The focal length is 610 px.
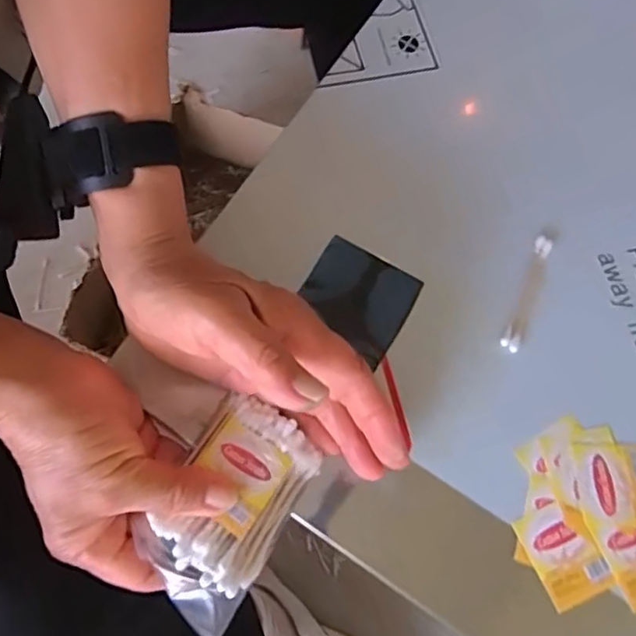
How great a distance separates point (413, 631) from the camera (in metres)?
0.708

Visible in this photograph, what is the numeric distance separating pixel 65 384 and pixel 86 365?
0.017m

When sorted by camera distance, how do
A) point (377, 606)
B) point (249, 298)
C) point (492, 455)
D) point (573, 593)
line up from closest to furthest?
point (249, 298) < point (573, 593) < point (492, 455) < point (377, 606)

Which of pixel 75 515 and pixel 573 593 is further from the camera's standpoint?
pixel 573 593

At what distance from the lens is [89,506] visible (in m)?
0.271

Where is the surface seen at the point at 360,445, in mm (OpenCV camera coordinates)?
(19, 62, 316)

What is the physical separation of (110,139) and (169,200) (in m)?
0.039

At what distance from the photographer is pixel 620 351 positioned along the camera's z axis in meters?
0.367

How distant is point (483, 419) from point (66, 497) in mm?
223

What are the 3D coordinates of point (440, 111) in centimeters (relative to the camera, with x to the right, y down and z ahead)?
(9.5, -16.4, 48.4)

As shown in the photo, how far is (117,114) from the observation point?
26.9 centimetres

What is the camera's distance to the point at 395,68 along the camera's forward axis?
409mm

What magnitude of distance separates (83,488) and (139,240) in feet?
0.366

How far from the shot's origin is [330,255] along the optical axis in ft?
1.189

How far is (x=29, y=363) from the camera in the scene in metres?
0.268

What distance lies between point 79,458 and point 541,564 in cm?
22.9

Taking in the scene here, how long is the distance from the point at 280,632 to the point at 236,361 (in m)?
0.471

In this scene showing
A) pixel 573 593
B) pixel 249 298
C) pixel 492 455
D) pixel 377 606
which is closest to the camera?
pixel 249 298

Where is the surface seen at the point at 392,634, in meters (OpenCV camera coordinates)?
(0.076, 0.340, 0.713)

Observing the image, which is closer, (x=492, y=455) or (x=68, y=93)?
(x=68, y=93)

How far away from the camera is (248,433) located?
313 millimetres

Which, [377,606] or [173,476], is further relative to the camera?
[377,606]

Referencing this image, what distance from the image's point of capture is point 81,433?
265mm
